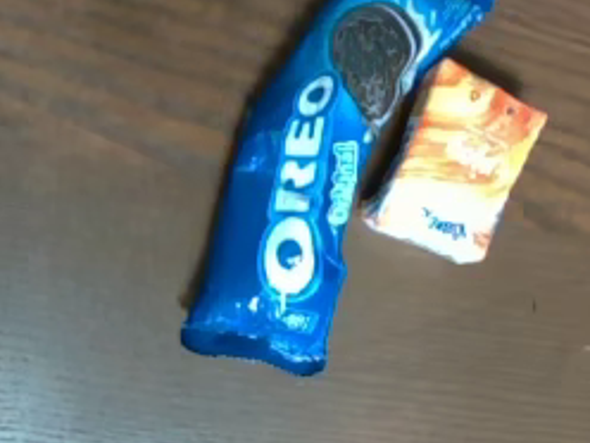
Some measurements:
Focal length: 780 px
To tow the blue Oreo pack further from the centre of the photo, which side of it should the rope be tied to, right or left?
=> right
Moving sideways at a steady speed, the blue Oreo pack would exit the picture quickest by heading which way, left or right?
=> right
